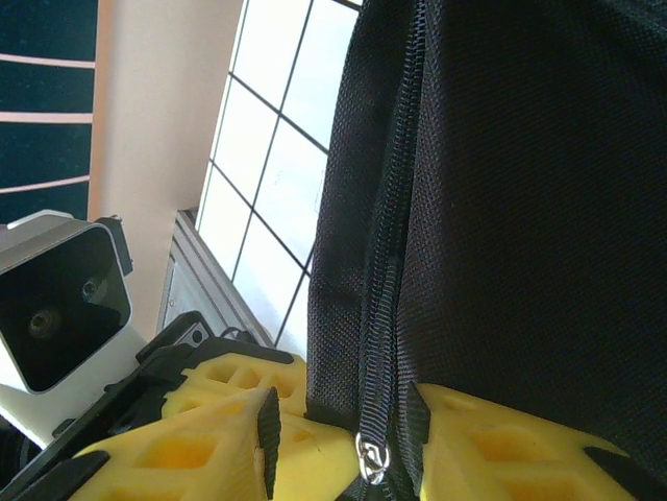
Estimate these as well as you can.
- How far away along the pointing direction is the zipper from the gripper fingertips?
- 0.7 inches
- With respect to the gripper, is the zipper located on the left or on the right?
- right
